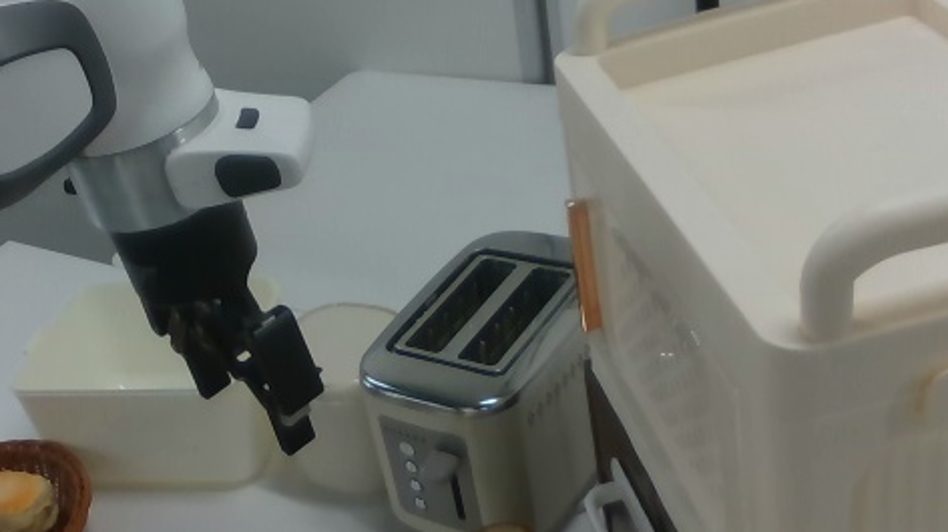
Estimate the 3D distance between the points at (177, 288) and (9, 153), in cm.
14.5
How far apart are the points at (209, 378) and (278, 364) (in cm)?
13.3
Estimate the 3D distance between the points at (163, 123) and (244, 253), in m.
0.098
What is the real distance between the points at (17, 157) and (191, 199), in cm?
10.6
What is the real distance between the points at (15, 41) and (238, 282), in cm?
19.3
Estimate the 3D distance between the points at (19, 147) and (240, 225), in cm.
15.4
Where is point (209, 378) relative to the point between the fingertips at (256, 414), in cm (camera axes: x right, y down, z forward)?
-3.1, -2.1, 2.4
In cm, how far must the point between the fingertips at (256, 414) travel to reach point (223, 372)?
4.5
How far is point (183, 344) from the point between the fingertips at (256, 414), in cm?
6.3
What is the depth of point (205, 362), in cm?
77.6
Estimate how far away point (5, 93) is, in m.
0.529
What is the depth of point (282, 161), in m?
0.610
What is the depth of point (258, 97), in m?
0.648
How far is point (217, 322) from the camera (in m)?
0.683
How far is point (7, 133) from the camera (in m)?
0.536
